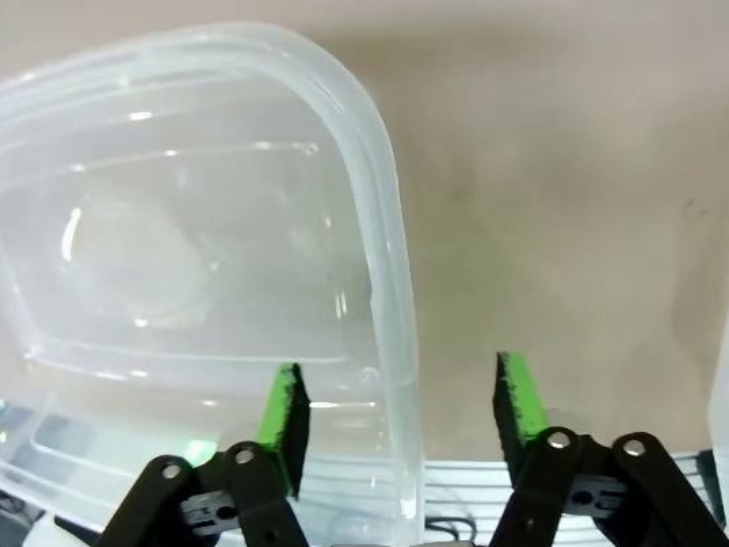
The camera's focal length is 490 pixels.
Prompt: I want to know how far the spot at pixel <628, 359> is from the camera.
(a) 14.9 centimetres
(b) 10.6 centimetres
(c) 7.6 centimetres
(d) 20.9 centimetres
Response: (d)

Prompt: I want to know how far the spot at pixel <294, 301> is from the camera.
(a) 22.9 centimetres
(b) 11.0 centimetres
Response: (a)

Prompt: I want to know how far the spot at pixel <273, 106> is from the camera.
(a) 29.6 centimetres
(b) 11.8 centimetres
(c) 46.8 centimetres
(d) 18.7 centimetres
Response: (d)

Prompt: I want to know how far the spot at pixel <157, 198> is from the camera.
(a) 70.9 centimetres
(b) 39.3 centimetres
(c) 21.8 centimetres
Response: (c)

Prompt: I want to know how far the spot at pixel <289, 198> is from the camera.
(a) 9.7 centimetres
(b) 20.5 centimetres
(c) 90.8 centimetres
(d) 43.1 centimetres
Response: (b)

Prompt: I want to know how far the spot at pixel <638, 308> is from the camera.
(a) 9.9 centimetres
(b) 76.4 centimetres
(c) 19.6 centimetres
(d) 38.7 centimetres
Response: (c)

